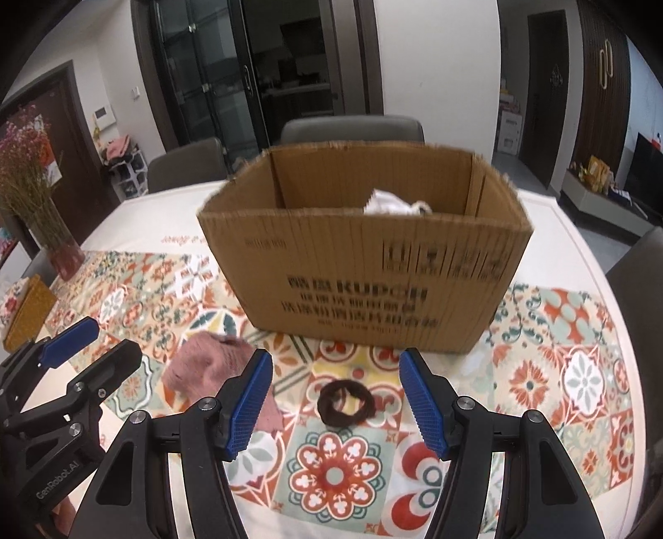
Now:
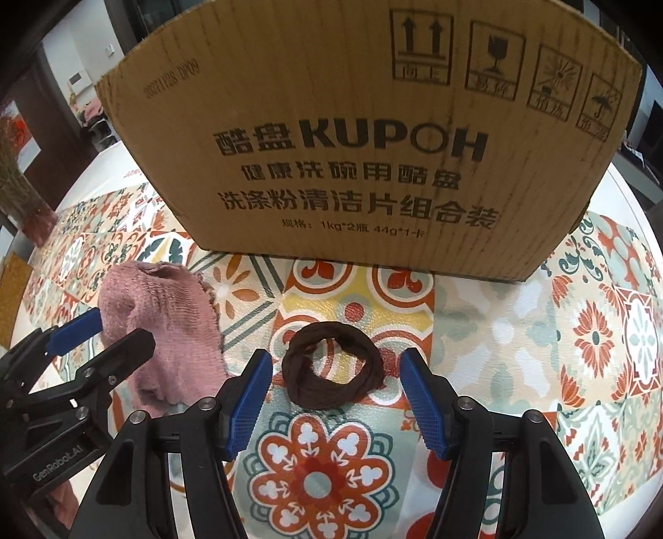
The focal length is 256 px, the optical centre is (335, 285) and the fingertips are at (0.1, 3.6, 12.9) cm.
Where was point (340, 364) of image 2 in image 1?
[350, 403]
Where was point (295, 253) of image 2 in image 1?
[321, 336]
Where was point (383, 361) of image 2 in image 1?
[375, 402]
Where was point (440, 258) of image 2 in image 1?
[410, 342]
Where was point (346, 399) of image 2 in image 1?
[352, 423]
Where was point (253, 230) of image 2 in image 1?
[297, 322]
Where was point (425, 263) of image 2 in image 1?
[402, 344]
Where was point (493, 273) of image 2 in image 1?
[444, 349]
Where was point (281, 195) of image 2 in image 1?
[320, 309]
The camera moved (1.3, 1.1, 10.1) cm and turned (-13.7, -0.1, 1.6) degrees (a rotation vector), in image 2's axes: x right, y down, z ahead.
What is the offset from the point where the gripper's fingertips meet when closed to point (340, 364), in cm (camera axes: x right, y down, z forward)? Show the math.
Same point in image 1: (350, 403)
Lens distortion: too large to triangulate
Estimated depth ≈ 13.3 cm
Right of the camera = (x - centre x) × depth / focal length = (340 - 335) × 13.3 / 256 = 0.3 cm
Down from the camera = (y - centre y) × depth / focal length = (364 - 285) × 13.3 / 256 = 4.1 cm
From the fingertips = (right, down, depth) - fingertips = (0.3, 4.1, 13.3) - (0.1, 3.6, 12.9) = (0.2, 0.5, 0.4) cm
Would closing now pinch that exact spot? yes
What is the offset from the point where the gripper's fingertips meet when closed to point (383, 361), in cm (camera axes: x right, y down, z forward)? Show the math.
Same point in image 1: (375, 402)
Lens distortion: too large to triangulate
Estimated depth ≈ 12.0 cm
Right of the camera = (x - centre x) × depth / focal length = (383 - 335) × 12.0 / 256 = 2.2 cm
Down from the camera = (y - centre y) × depth / focal length = (361 - 285) × 12.0 / 256 = 3.6 cm
From the fingertips = (right, down, depth) - fingertips = (2.2, 3.6, 12.0) - (0.1, 3.6, 12.9) = (2.1, 0.0, -0.9) cm
Would closing now pinch that exact spot? maybe
